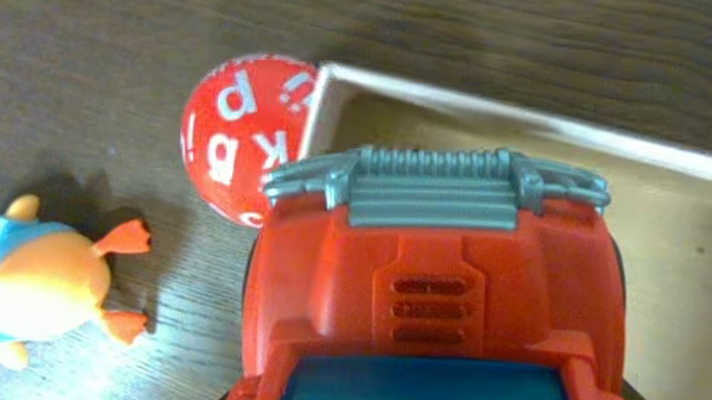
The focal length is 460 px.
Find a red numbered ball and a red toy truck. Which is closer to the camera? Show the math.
Red numbered ball: pixel (248, 104), depth: about 14.7 cm
Red toy truck: pixel (434, 297), depth: about 6.8 cm
Comparison: 6.8 < 14.7
Closer to the camera: red toy truck
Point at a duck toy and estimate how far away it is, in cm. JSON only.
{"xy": [37, 266], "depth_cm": 19.7}
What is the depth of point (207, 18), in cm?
21.2
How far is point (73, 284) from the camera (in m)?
0.21
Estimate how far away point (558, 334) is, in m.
0.07
